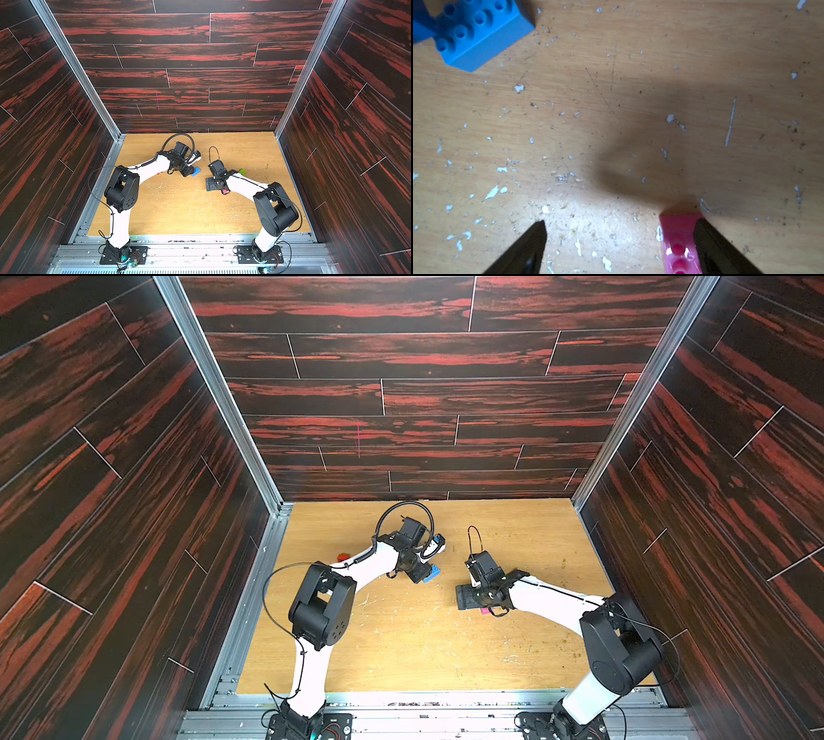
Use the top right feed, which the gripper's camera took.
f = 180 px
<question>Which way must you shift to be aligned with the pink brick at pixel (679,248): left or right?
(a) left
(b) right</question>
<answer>(b) right</answer>
